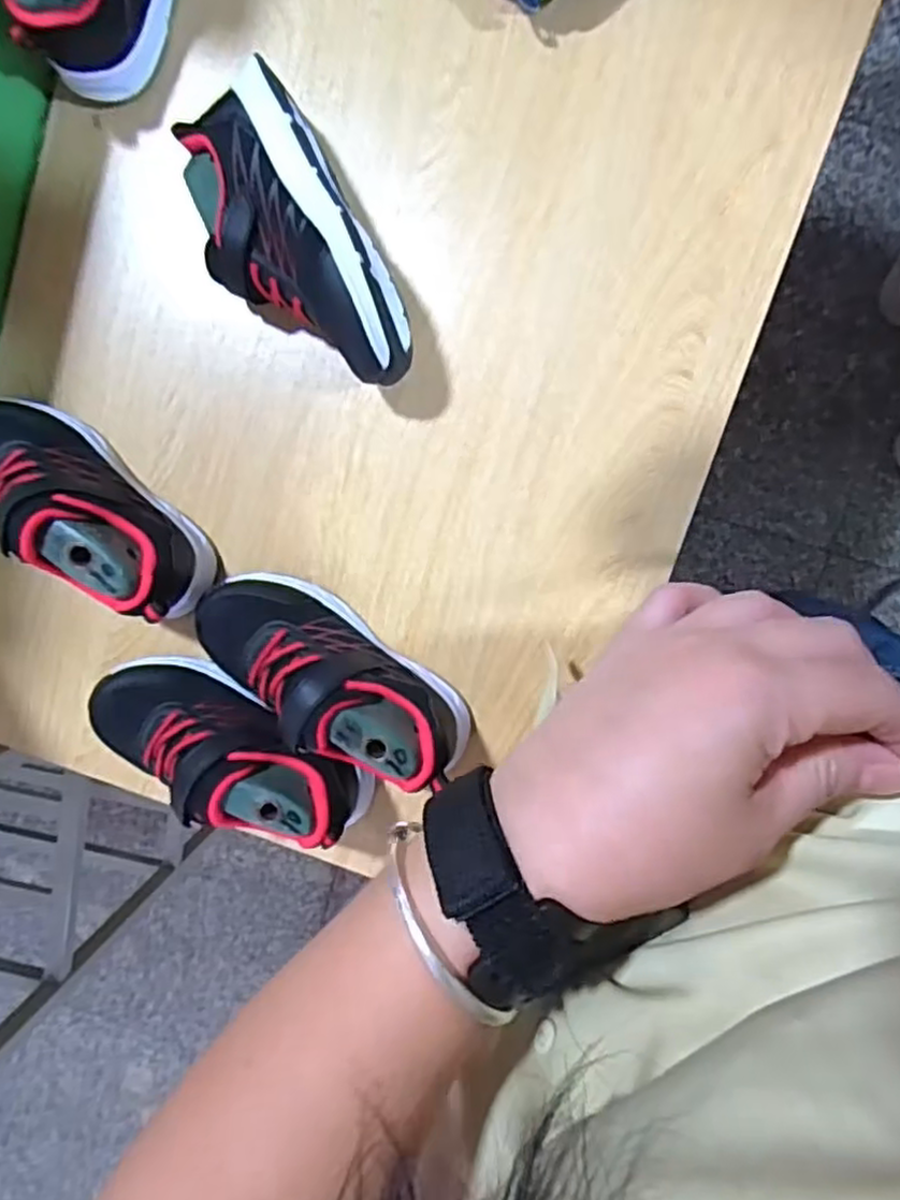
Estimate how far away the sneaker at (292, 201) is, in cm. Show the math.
Opposite edges: (227, 90), (388, 387)
True span parallel to the image plane ≈ 19.7 cm
Span in the image = √((388 − 227)² + (387 − 90)²) = 338 px
Focal length ≈ 750 px
Distance = focal length × true span / span in the image = 750 × 19.7 / 338 = 43.7 cm
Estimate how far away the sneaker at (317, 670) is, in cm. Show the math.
Opposite edges: (210, 591), (446, 777)
True span parallel to the image plane ≈ 18.5 cm
Span in the image = √((446 − 210)² + (777 − 591)²) = 300 px
Distance = focal length × true span / span in the image = 750 × 18.5 / 300 = 46.2 cm
